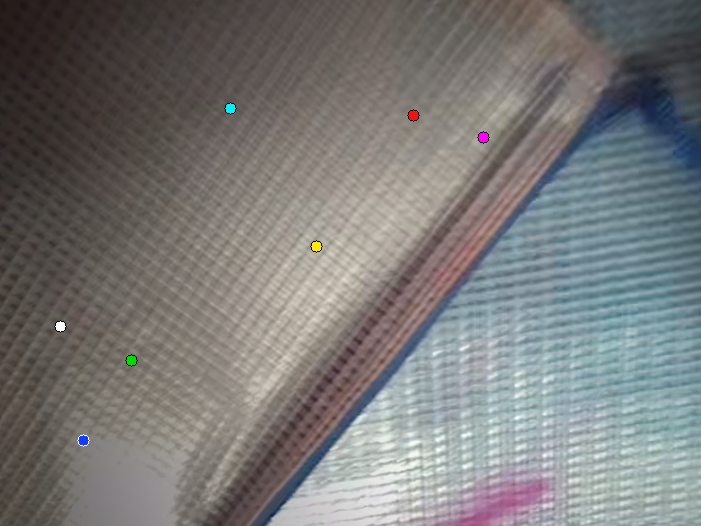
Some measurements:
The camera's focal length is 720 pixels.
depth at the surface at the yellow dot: 7.1 inches
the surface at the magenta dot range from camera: 7.4 inches
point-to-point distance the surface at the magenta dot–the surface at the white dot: 4.2 inches
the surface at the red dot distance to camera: 7.2 inches
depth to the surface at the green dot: 6.7 inches
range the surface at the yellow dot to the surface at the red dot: 1.4 inches
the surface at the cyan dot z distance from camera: 6.7 inches
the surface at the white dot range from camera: 6.5 inches
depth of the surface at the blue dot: 6.7 inches
